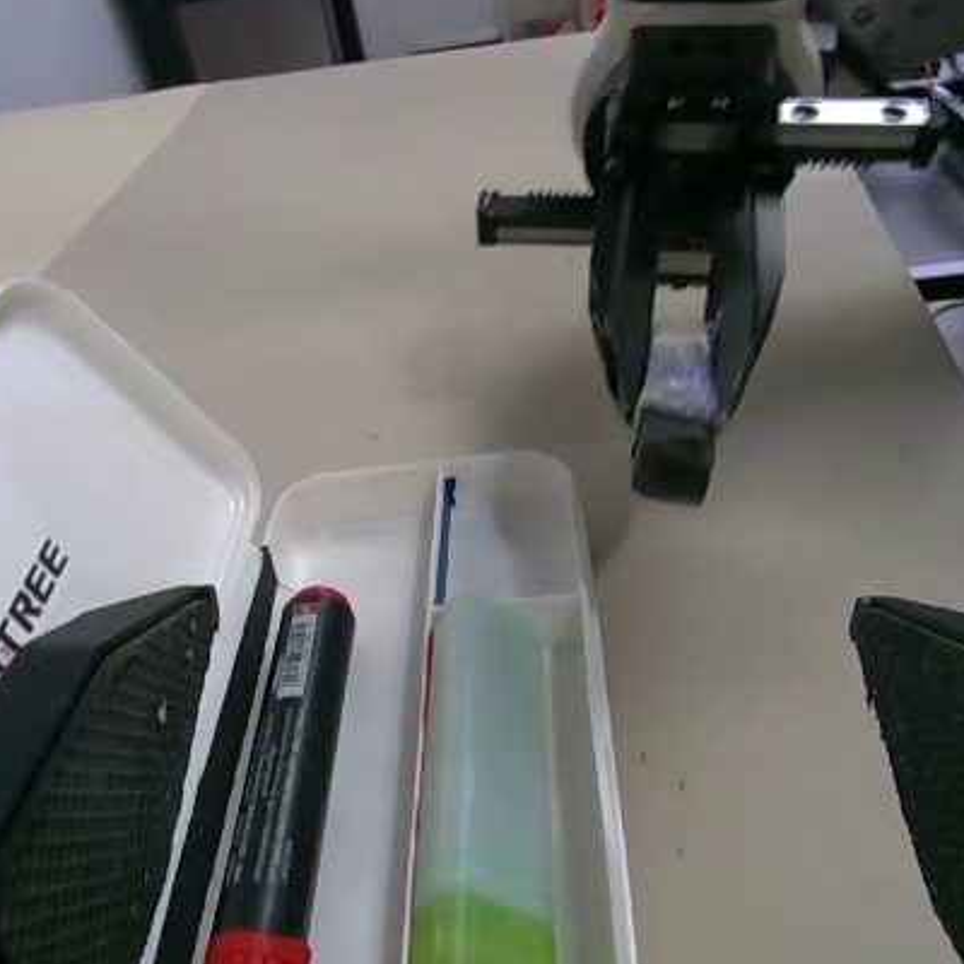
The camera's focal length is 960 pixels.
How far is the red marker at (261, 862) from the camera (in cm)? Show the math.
Real size: about 1.8 cm
Edges: (230, 856), (317, 875)
Size in pixels = sqrt((317 - 230)^2 + (875 - 856)^2) = 89 px
Depth = focal length * real size / size in pixels = 960 * 1.8 / 89 = 19.4 cm
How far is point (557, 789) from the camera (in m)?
0.21
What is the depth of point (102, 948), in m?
0.07
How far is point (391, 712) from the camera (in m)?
0.23
